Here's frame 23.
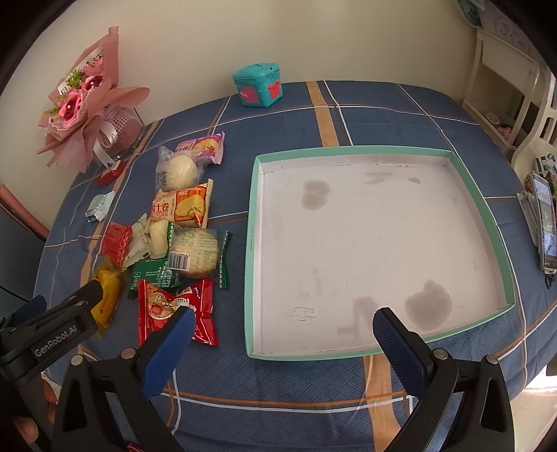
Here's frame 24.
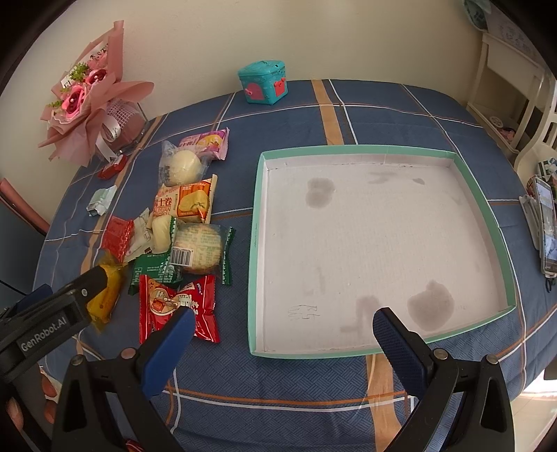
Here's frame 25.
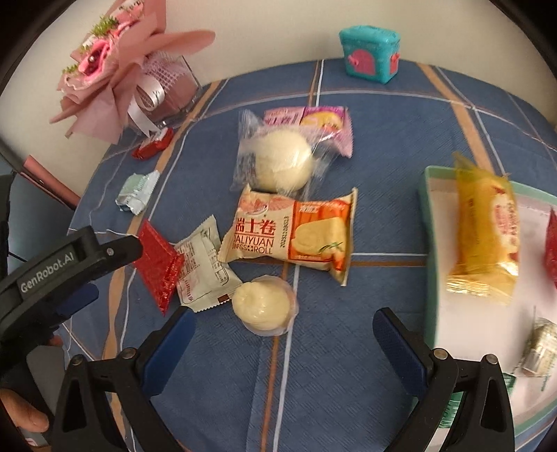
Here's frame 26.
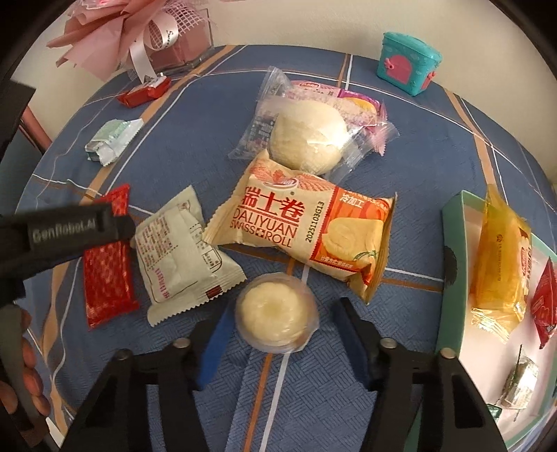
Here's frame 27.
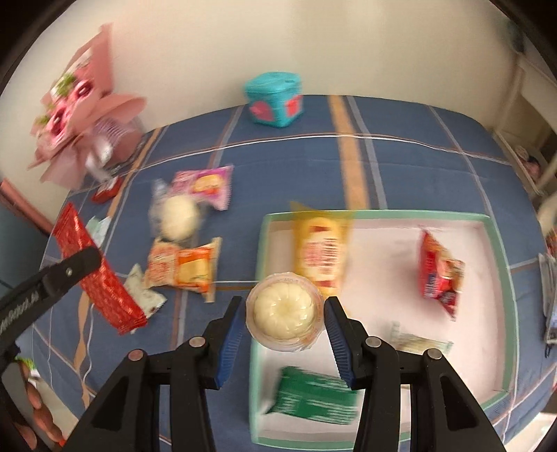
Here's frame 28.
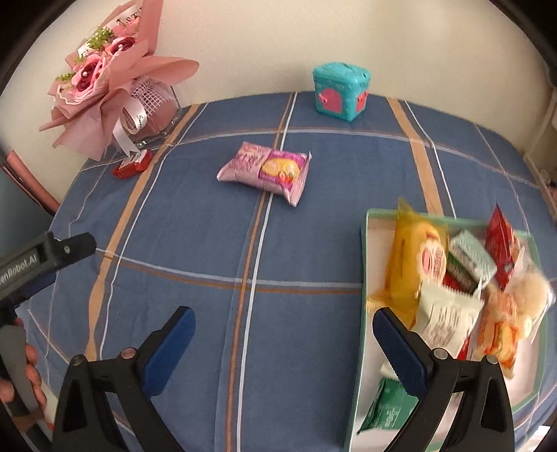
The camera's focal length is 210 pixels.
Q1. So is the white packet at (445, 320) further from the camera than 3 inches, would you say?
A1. Yes.

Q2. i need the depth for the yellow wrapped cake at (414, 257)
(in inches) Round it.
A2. Approximately 6 inches.

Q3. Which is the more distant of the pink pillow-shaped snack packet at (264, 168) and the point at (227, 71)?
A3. The point at (227, 71).

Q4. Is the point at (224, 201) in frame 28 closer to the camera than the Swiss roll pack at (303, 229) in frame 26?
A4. No.

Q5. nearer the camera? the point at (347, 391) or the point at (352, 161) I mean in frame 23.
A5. The point at (347, 391).

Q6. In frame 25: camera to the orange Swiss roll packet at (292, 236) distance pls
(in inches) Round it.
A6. Approximately 6 inches.

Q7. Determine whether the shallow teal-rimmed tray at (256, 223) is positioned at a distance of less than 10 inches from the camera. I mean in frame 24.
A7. Yes.

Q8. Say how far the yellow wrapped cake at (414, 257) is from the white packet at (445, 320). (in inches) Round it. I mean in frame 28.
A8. Approximately 2 inches.

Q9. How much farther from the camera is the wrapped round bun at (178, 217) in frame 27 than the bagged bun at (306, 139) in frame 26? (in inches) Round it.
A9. 4 inches.

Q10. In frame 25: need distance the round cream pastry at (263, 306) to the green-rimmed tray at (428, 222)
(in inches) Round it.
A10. Approximately 5 inches.

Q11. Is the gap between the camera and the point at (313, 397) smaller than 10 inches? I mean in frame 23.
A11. Yes.

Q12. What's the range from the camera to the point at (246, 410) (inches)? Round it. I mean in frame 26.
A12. Approximately 4 inches.

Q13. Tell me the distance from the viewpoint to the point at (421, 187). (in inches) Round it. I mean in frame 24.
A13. Approximately 9 inches.

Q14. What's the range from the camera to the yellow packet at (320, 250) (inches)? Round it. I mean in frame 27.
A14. Approximately 7 inches.

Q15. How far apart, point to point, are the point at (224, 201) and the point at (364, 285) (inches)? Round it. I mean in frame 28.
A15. Approximately 7 inches.

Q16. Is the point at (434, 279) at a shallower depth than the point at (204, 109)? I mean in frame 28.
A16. Yes.

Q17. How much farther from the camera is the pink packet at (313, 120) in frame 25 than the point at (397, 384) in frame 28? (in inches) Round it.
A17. 2 inches.

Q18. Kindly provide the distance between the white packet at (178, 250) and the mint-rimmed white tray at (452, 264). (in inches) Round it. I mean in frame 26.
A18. Approximately 7 inches.

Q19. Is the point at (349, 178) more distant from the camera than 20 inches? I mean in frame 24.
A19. No.

